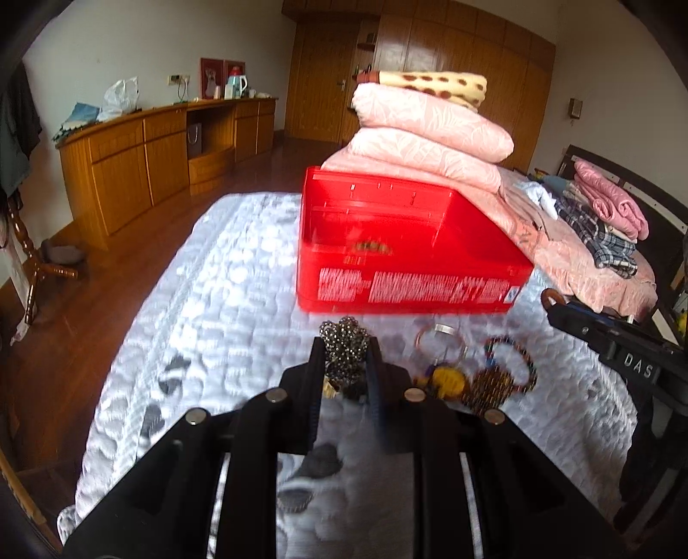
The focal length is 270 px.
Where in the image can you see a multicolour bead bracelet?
(511, 370)

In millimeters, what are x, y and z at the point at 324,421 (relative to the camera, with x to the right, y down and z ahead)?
(-14, 93, 159)

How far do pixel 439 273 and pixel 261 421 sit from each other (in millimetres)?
192

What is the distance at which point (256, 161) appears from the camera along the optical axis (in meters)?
2.381

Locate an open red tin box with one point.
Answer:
(408, 254)

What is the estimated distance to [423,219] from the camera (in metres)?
0.436

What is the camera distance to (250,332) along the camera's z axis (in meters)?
0.208

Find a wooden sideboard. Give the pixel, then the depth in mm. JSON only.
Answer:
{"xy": [151, 159], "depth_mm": 1118}

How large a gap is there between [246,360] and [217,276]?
0.362 feet

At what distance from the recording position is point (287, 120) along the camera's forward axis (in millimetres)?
3528

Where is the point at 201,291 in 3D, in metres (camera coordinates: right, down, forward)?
(-0.142, 0.009, 0.234)

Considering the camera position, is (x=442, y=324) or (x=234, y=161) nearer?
(x=442, y=324)

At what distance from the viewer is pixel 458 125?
796mm

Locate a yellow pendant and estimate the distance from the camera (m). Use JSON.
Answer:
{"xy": [444, 381], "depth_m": 0.187}

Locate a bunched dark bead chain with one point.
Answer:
(344, 340)

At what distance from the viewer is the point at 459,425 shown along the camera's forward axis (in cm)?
6.6

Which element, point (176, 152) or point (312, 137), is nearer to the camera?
point (176, 152)

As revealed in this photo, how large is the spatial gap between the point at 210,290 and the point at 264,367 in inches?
4.10

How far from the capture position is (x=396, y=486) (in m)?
0.126

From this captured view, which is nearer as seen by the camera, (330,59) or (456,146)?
(456,146)

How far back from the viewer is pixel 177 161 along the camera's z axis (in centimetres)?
134.1

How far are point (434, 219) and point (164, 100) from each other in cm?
223.2
